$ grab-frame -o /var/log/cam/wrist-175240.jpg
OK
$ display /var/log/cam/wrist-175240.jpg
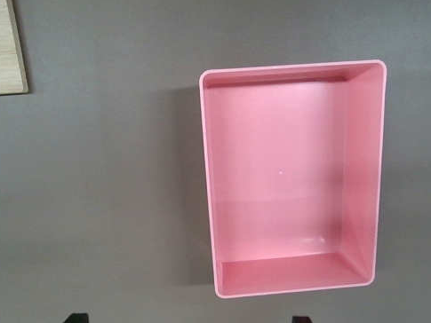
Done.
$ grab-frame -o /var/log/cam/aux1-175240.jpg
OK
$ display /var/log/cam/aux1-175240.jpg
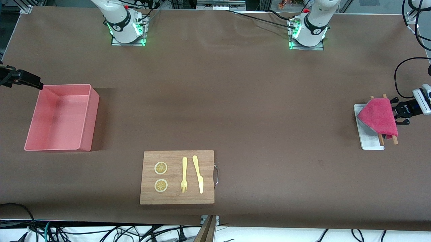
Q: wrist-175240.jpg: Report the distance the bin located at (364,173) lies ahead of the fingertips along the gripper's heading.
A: Around 14 inches to go.
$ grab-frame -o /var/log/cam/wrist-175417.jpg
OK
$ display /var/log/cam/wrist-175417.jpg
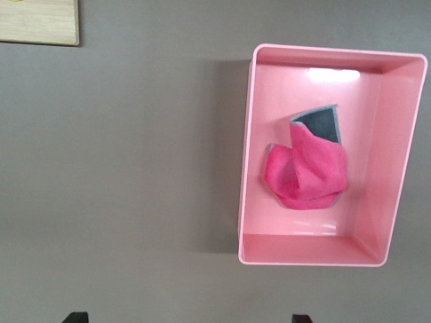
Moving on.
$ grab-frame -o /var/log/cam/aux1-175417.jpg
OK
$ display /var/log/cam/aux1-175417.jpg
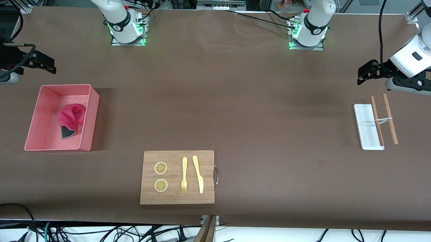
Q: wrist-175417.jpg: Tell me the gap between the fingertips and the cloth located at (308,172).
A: 17 inches away.
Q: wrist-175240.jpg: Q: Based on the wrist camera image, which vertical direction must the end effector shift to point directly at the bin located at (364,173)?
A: Direction: up.
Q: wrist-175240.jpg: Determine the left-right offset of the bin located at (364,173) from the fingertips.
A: Should be 9 inches to the right.
